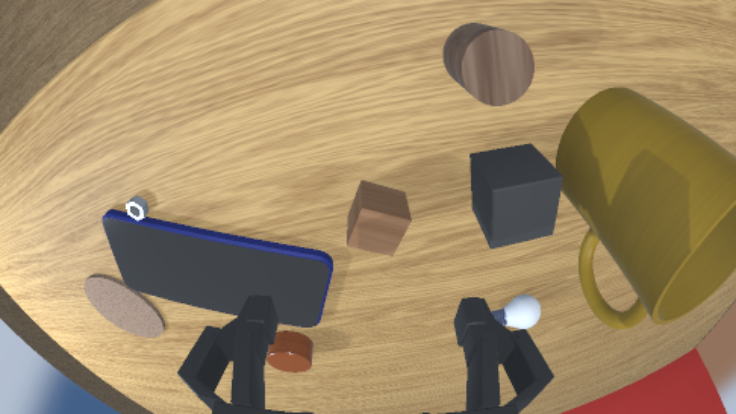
Q1. Going 0.07 metres along the direction the fingers point: short of the cylinder seen at (x=489, y=62) still?
A1. nope

Q2. how far ahead of the gripper tips is the nut seen at (x=134, y=210) along its axis
(in meters) No need to be exact. Reply in plain English.
A2. About 0.05 metres.

Q3. Where is the block seen at (x=514, y=194) left-right relative to the gripper fingers, and how far? (in meters) No need to be exact. Reply in plain English.
A3. About 0.06 metres right.

Q4. Does the end effector need a leftward or rightward shift to align with the nut seen at (x=134, y=210)? Reply in plain English.
A4. Confirmed: left.

